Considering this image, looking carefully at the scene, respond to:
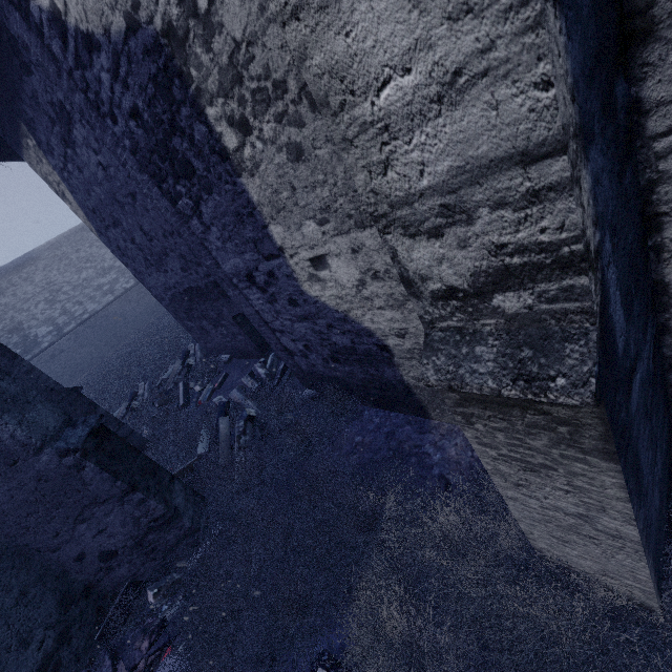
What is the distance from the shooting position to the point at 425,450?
3.91 m

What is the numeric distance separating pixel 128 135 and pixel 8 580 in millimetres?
4867

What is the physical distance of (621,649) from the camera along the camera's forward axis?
183 centimetres

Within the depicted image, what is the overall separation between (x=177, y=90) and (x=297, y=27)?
2.49m

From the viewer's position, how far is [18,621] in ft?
11.2

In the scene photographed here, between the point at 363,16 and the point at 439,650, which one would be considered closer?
the point at 363,16

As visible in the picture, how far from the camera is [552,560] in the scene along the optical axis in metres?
2.21

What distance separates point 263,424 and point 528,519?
4559 millimetres

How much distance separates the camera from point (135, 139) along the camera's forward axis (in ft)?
11.9

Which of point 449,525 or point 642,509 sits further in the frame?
point 449,525

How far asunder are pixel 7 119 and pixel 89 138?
10.7 feet

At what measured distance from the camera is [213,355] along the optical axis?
10.5m

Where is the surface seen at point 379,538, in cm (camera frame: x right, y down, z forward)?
(40, 186, 309)

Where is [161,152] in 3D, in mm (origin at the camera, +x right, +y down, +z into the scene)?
(-1844, -1933, 3545)

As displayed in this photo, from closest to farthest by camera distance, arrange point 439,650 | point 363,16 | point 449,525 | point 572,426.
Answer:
point 363,16 < point 572,426 < point 439,650 < point 449,525

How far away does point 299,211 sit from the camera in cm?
296

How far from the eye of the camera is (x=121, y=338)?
25594 millimetres

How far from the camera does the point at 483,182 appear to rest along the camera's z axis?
0.93 metres

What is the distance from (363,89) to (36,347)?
2960 cm

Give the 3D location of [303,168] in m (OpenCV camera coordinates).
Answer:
(-0.25, -1.30, 2.61)

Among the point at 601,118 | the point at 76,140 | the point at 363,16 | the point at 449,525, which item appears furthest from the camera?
the point at 76,140

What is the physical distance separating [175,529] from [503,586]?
377cm

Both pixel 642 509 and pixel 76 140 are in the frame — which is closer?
pixel 642 509
